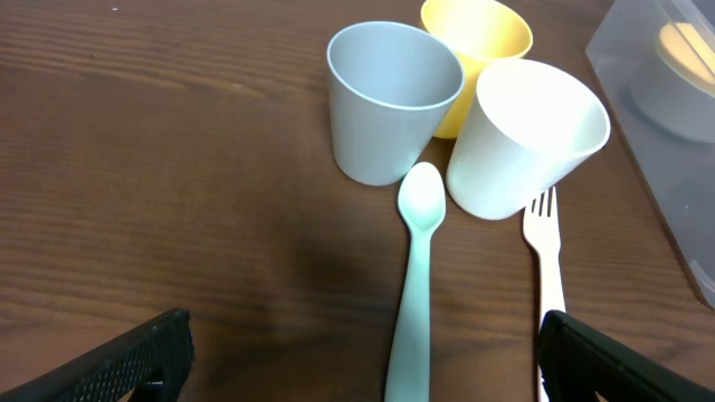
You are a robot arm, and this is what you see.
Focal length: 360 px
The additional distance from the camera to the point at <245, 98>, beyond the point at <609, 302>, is 54 mm.
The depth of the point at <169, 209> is 223 mm.
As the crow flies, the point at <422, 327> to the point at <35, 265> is 213 mm.
